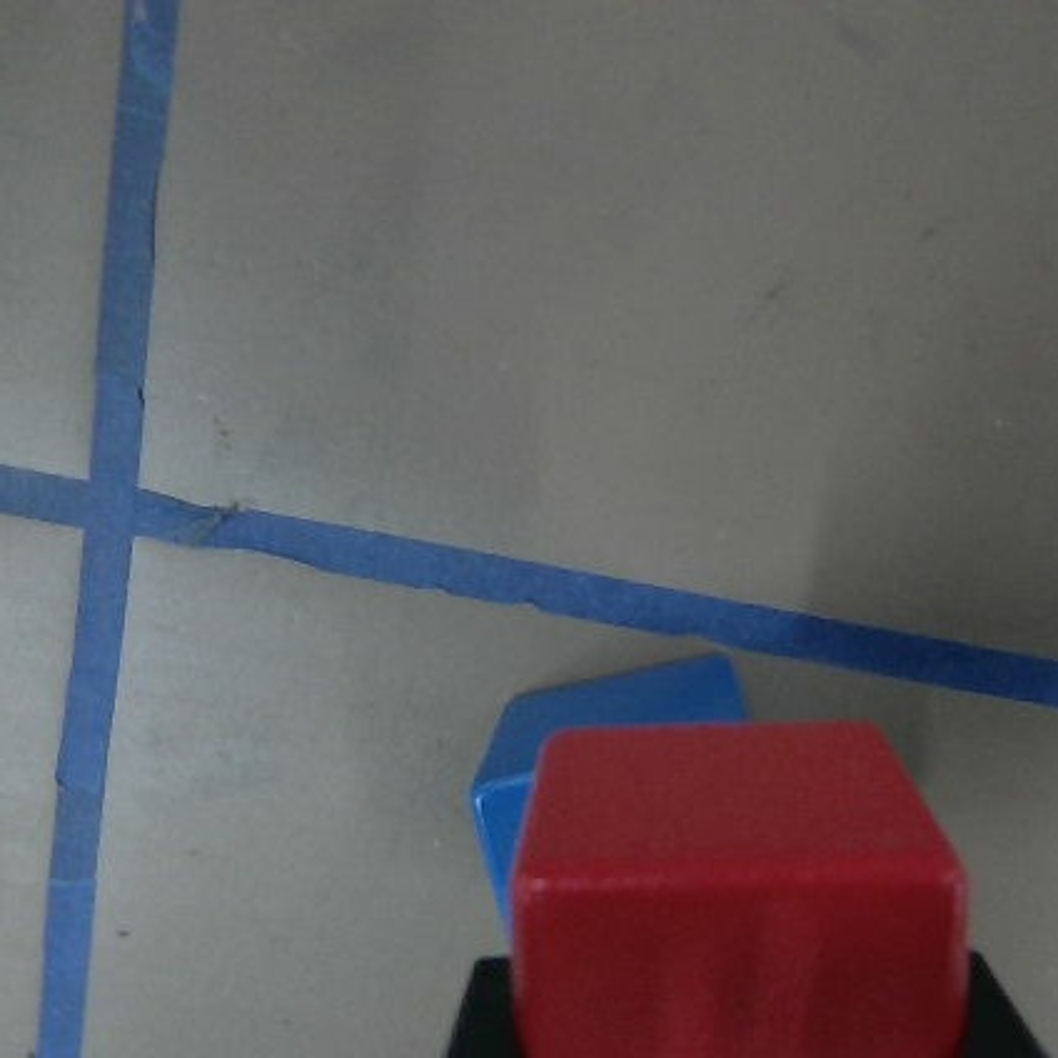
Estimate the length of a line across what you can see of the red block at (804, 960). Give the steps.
Actual size ~ 5.0 cm
Edges: (515, 960), (966, 960)
Size in the image = 966 - 515 = 451 px
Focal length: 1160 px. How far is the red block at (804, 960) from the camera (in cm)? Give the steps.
Depth = focal length * actual size / size in the image = 1160 * 5.0 / 451 = 12.9 cm
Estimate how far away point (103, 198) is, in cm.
22.3
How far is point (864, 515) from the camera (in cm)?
23.4
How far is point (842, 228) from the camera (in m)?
0.223
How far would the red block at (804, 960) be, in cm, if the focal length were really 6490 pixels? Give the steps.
Depth = focal length * actual size / size in the image = 6490 * 5.0 / 451 = 72.0 cm
